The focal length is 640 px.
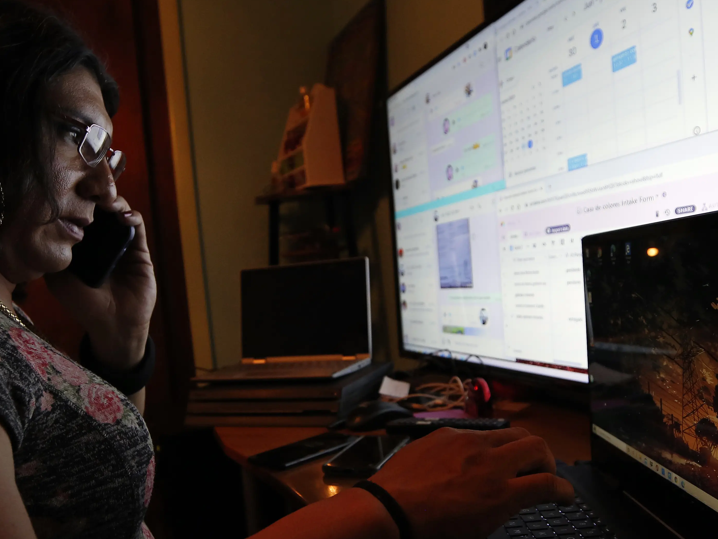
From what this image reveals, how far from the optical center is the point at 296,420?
4.21ft

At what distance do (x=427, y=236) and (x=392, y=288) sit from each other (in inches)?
20.9

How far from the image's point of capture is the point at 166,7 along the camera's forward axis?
2.39m

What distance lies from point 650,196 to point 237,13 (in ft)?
6.53

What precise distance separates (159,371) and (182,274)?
1.27 feet

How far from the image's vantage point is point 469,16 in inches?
64.4

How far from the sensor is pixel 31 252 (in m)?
0.79

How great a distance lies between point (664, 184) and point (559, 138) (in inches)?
9.0

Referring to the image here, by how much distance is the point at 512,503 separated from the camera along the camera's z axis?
537 mm

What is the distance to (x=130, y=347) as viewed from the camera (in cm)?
122

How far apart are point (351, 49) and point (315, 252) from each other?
69 centimetres

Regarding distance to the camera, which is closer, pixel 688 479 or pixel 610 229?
pixel 688 479

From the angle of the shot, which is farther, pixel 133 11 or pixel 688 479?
pixel 133 11

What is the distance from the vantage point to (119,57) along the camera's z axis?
2.41 meters

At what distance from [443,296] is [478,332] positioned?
0.16 metres

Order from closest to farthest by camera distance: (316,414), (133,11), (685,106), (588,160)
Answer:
(685,106)
(588,160)
(316,414)
(133,11)

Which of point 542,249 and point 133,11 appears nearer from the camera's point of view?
point 542,249

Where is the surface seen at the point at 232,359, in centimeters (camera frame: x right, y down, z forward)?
(-51, 36, 251)

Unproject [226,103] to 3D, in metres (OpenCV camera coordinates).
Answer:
(-0.51, -0.62, 2.47)

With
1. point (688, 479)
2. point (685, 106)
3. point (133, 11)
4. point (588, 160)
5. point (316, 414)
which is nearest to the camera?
point (688, 479)

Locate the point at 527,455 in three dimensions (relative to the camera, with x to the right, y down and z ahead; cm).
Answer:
(15, 17, 58)

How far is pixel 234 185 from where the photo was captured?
2.47 m

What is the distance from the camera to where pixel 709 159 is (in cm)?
82
